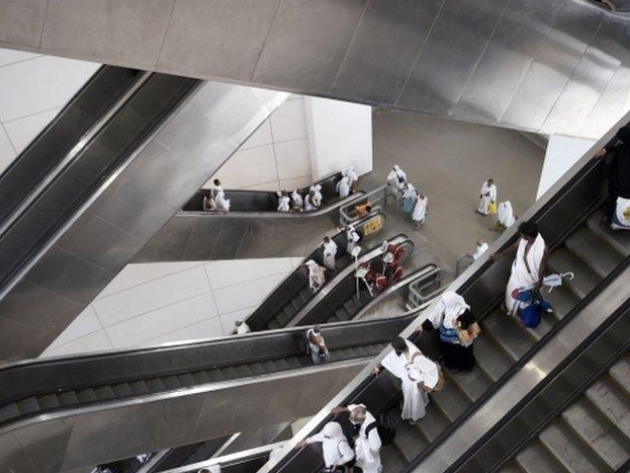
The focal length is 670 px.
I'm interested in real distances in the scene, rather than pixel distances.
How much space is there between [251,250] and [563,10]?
830cm

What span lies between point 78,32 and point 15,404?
208 inches

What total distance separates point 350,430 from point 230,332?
10.2 metres

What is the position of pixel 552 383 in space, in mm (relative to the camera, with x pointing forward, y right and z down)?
(5535, 1994, 1230)

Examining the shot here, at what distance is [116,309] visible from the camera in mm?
14646

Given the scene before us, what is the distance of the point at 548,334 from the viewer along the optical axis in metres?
5.77

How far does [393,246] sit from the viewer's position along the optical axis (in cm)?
1449

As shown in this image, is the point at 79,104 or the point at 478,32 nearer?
the point at 478,32

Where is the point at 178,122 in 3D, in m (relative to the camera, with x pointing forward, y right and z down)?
(8.31, -1.68, -1.41)

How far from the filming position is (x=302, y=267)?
48.6ft

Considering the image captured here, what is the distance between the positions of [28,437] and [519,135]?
51.4ft

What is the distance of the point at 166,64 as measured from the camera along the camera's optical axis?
5538 mm

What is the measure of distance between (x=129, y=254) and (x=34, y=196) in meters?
1.42

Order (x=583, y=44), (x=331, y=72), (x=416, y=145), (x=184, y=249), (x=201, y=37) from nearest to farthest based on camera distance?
(x=201, y=37), (x=331, y=72), (x=583, y=44), (x=184, y=249), (x=416, y=145)

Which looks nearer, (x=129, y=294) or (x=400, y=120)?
(x=129, y=294)

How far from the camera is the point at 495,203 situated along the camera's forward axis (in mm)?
16094

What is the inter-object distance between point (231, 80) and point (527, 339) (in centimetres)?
364

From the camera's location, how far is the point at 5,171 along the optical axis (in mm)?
9415

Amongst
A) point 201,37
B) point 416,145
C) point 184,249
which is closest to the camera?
point 201,37

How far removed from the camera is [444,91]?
303 inches

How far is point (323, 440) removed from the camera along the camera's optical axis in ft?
20.4

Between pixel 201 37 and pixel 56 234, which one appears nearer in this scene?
pixel 201 37

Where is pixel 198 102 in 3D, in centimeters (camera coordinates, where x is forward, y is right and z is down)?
(832, -143, -164)
